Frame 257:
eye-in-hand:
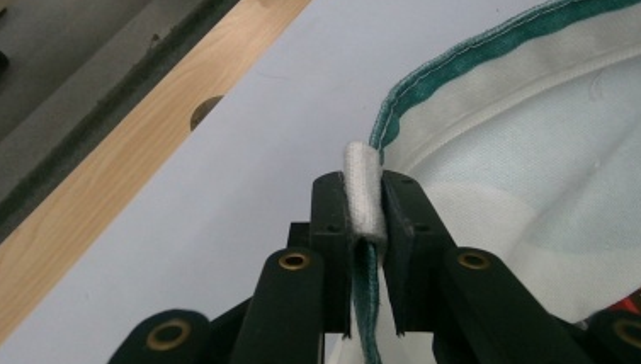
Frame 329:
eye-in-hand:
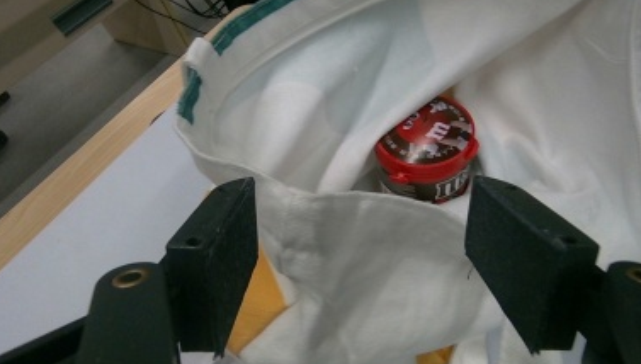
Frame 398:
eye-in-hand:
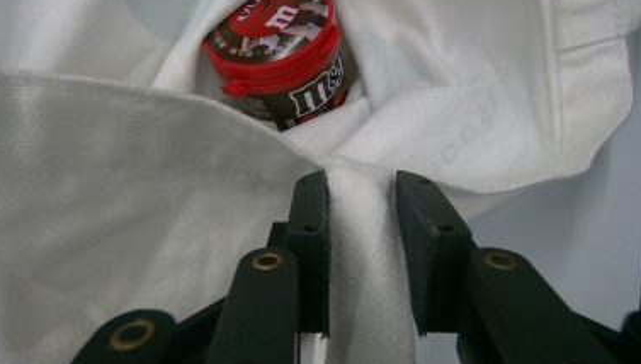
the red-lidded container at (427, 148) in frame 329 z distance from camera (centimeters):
22.5
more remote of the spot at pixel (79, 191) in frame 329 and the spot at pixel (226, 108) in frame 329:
spot at pixel (79, 191) in frame 329
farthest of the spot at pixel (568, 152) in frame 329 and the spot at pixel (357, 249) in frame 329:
spot at pixel (568, 152) in frame 329
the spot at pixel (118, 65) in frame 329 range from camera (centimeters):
172.1
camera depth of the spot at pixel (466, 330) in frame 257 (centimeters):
6.2
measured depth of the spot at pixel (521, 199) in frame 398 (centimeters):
18.7
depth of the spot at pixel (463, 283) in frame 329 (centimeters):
17.3
